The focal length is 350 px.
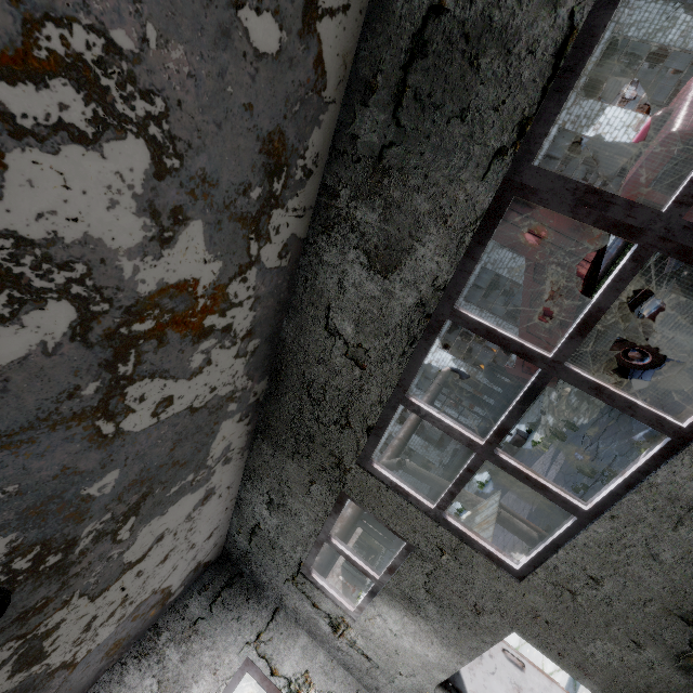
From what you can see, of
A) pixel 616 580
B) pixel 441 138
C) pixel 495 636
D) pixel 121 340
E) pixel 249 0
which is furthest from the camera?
pixel 495 636

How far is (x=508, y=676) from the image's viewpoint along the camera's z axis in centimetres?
616

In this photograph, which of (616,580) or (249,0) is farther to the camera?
(616,580)

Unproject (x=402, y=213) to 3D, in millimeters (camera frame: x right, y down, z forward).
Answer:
(578, -1374, 3590)

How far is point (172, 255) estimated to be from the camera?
109 inches

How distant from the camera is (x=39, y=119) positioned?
1725mm

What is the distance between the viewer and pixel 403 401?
4.36 m

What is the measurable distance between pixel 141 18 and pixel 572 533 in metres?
5.61

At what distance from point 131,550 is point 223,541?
3597 millimetres

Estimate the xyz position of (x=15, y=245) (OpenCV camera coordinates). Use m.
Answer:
(-1.82, -0.56, 1.90)

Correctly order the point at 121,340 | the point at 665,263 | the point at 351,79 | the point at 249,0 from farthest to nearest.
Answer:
1. the point at 665,263
2. the point at 351,79
3. the point at 121,340
4. the point at 249,0

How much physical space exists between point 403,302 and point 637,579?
3793 millimetres

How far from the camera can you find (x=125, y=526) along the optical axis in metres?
4.20

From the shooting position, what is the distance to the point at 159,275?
2.78 metres

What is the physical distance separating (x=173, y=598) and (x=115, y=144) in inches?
324

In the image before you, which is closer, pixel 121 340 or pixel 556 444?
pixel 121 340

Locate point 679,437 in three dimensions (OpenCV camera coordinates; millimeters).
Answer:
(2956, 812, 3076)

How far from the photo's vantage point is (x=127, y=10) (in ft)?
5.87

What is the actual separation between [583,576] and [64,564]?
5629mm

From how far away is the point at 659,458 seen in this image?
10.5 feet

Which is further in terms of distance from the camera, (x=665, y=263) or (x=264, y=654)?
(x=665, y=263)

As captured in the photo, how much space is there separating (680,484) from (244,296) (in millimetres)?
4594

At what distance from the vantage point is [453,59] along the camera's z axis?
296 centimetres
